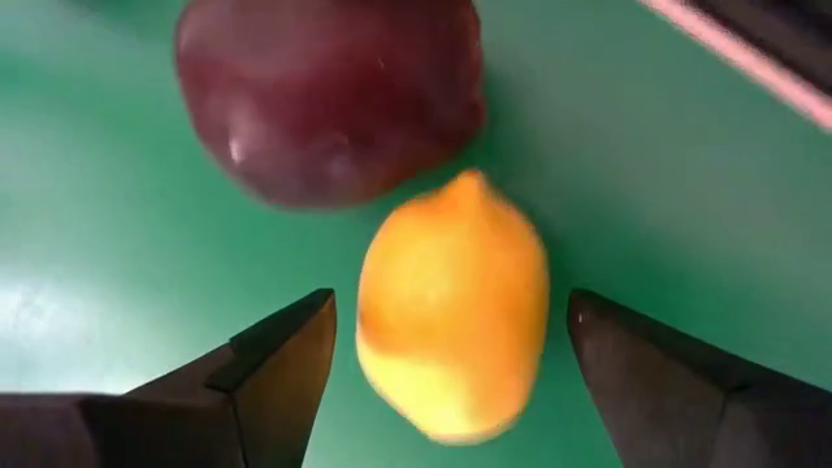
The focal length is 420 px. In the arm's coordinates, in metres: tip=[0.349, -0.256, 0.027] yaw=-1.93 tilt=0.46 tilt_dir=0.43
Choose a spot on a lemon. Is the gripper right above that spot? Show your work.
Lemon: pixel (453, 306)
Spot straight below the gripper: (458, 311)
Error right in the image ≈ 0.005 m
Error up in the image ≈ 0.005 m
Image right, in the arm's axes = (cos(yaw), sin(yaw)) = (cos(-1.93), sin(-1.93)) = (-0.352, -0.936)
Image up, in the arm's axes = (-sin(yaw), cos(yaw)) = (0.936, -0.352)
Move = error right × image right + error up × image up = 0.005 × (-0.352, -0.936) + 0.005 × (0.936, -0.352) = (0.003, -0.006) m
New position = tip + move = (0.349, -0.256) + (0.003, -0.006) = (0.352, -0.262) m
Distance to move = √(0.003² + (-0.006)²) = 0.007 m
Lined up (within 0.02 m)? 0.007 < 0.02, so yes
